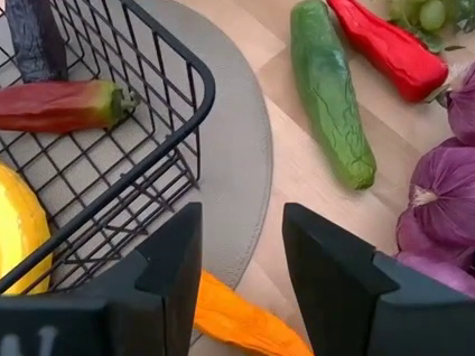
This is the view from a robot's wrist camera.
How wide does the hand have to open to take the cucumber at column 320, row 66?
3.8cm.

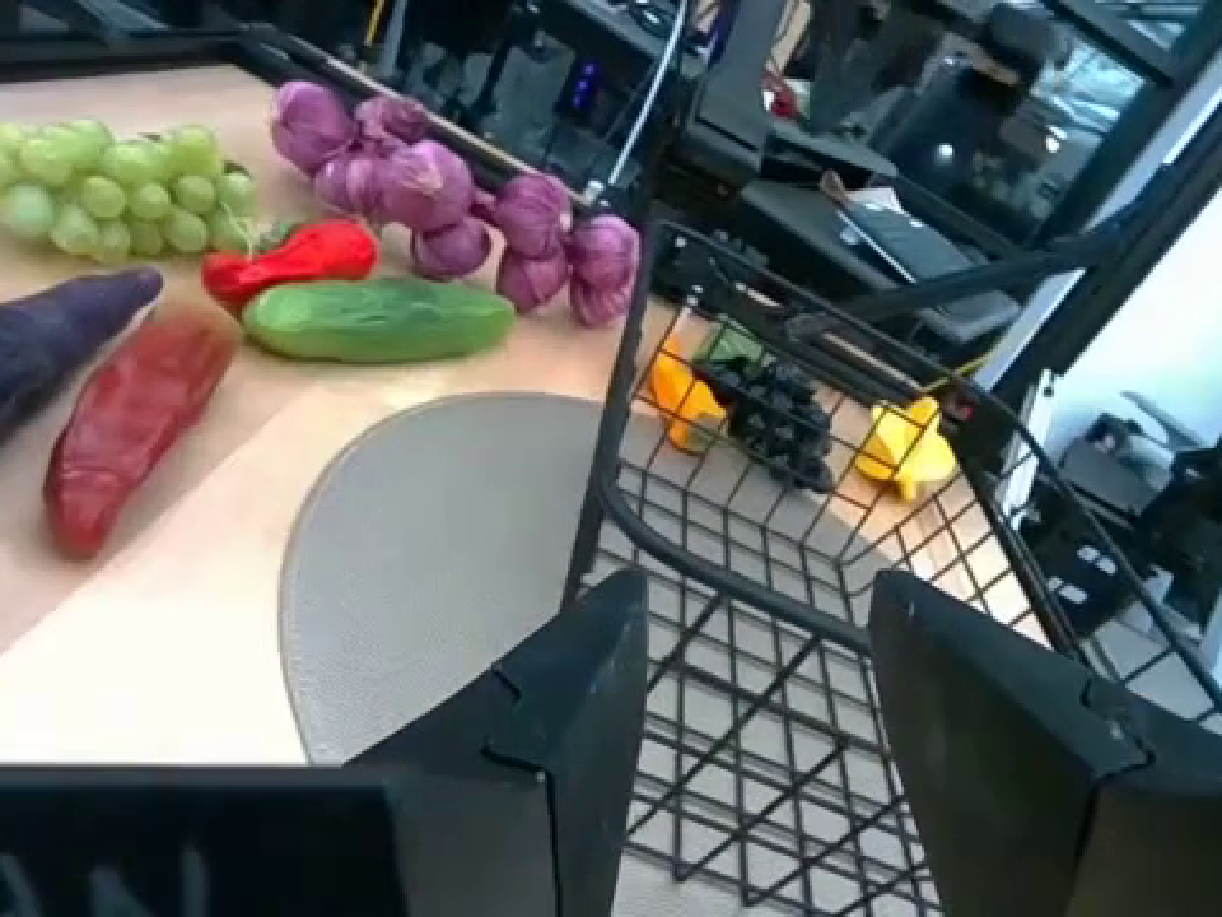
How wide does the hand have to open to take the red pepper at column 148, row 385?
3.4cm.

